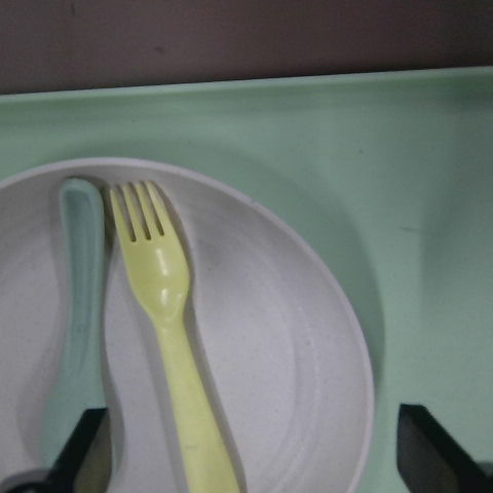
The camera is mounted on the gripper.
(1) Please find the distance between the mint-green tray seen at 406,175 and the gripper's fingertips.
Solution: 0.115 meters
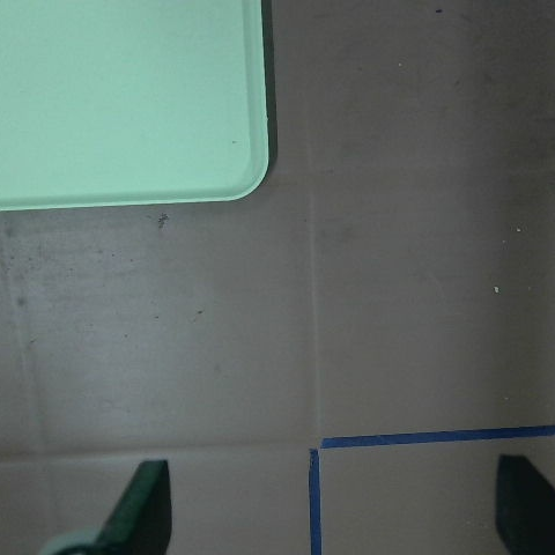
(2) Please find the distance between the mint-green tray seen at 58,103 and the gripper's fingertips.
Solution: 0.366 meters
